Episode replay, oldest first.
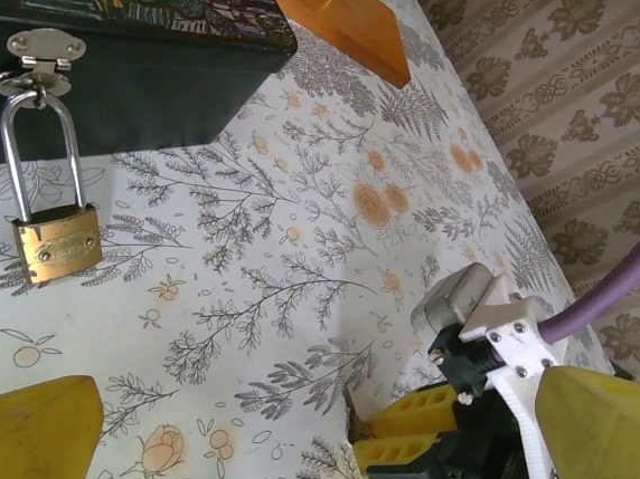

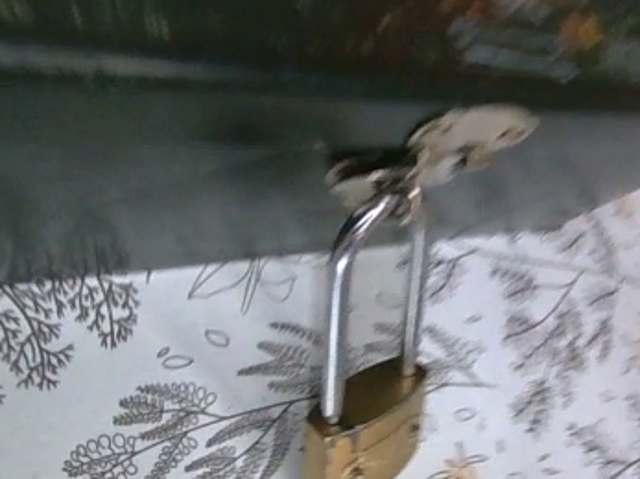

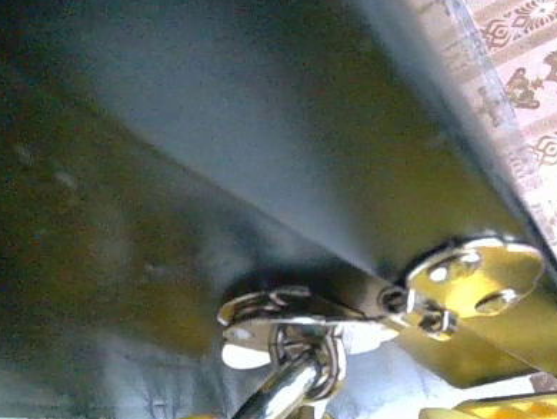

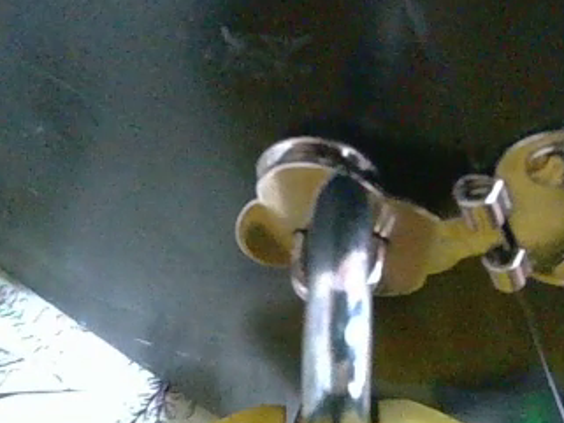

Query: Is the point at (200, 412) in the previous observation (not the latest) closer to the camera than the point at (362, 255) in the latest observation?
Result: no
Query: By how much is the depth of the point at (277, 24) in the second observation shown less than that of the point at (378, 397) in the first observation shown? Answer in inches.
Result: 7.4
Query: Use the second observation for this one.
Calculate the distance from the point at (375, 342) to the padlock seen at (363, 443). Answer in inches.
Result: 1.6
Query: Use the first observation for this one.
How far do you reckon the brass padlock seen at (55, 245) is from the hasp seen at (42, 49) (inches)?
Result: 2.8
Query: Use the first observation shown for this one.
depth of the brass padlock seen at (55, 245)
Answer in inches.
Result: 6.6
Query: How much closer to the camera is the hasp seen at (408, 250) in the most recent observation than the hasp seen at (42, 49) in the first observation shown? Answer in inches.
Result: 2.4
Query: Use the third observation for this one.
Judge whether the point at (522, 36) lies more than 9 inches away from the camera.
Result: yes
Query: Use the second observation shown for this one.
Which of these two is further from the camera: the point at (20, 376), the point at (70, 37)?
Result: point at (20, 376)
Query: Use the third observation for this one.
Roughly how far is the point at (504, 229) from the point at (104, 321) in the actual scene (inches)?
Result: 2.0
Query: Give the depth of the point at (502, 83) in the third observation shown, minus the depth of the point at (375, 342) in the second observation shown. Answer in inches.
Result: 16.4
